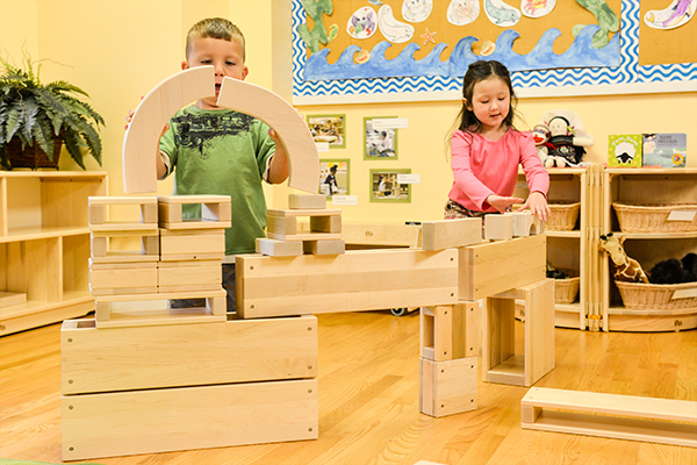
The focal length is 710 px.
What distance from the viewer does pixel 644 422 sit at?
2195 mm

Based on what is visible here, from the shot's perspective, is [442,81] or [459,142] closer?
[459,142]

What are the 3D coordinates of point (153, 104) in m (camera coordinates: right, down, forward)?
(-0.52, -0.34, 1.88)

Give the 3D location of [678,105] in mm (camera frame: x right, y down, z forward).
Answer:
(1842, -709, 3936)

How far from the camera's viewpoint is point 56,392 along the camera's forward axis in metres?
2.62

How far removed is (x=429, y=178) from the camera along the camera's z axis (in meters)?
4.50

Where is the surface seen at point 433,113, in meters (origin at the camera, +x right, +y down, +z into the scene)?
(0.54, -0.76, 4.48)

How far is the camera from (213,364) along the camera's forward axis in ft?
6.40

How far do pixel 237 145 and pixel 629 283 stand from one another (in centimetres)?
244

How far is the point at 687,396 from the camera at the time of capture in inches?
99.3

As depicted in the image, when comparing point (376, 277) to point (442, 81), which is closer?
point (376, 277)

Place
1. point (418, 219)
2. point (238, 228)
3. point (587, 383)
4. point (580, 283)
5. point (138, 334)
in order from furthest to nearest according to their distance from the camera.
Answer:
point (418, 219) → point (580, 283) → point (587, 383) → point (238, 228) → point (138, 334)

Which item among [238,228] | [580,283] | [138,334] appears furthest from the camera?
[580,283]

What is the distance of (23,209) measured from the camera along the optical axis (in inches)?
167

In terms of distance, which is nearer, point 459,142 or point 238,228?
point 238,228

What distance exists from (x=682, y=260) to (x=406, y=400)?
7.26ft

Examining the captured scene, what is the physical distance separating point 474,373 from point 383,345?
1049 mm

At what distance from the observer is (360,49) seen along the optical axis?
181 inches

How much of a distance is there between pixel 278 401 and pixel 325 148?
2932 mm

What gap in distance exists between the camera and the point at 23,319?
145 inches

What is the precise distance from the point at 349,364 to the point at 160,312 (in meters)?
1.20

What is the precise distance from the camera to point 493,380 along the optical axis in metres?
2.77

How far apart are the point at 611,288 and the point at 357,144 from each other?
1818 mm
